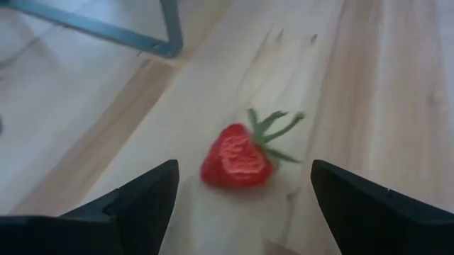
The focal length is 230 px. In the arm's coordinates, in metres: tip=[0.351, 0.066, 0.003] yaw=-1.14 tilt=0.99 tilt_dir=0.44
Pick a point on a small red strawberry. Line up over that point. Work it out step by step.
Small red strawberry: at (237, 157)
Where the gripper would land: (249, 169)
Gap right in the image ≈ -0.006 m
Gap up in the image ≈ 0.004 m
Image right, in the arm's axes = (cos(yaw), sin(yaw)) = (cos(-1.14), sin(-1.14)) = (0.418, -0.909)
Image up, in the arm's axes = (-sin(yaw), cos(yaw)) = (0.909, 0.418)
Move = gap right × image right + gap up × image up = -0.006 × (0.418, -0.909) + 0.004 × (0.909, 0.418) = (0.001, 0.007) m
Goal = tip + move = (0.351, 0.066) + (0.001, 0.007) = (0.352, 0.073) m
Length of the move = √(0.001² + 0.007²) = 0.007 m
Lined up to begin with (within 0.02 m)? 0.007 < 0.02, so yes
